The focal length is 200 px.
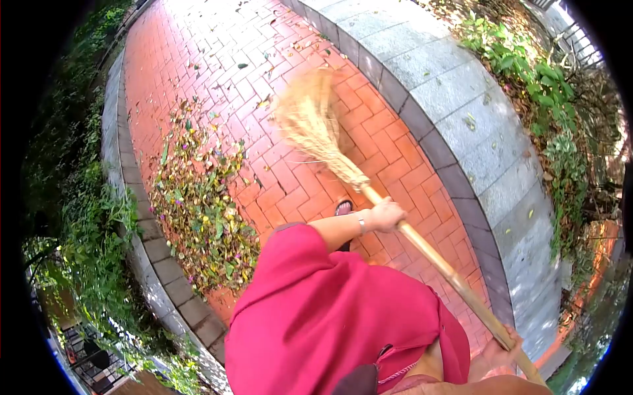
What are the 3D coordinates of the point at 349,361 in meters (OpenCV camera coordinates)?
(0.016, 0.131, 0.136)

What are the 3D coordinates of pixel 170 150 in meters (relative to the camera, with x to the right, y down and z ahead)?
(-1.318, -0.478, 1.252)

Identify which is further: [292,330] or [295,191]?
[295,191]

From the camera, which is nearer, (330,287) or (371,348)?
(371,348)

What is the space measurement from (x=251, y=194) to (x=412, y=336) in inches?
47.09

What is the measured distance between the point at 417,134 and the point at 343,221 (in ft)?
2.960

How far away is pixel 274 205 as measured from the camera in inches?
46.77

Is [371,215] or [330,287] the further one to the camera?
[371,215]

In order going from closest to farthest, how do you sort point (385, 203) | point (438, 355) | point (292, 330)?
point (292, 330), point (438, 355), point (385, 203)

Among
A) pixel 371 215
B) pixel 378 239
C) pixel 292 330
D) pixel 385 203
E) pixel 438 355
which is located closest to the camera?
pixel 292 330

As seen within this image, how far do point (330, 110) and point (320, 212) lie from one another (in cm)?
56.6

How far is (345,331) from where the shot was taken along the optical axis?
0.510 feet

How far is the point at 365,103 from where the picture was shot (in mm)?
1087

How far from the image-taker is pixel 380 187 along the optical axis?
1124 mm

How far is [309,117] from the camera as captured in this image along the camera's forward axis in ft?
2.783

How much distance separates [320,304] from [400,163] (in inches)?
42.41

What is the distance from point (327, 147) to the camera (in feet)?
2.388

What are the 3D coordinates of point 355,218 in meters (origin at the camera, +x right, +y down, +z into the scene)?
(0.055, 0.022, 0.435)

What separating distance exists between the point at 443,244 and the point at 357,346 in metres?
1.238

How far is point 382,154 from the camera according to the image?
110.9 centimetres

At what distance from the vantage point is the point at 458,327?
218mm

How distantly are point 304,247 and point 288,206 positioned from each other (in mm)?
937

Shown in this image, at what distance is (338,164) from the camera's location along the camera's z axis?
654 millimetres
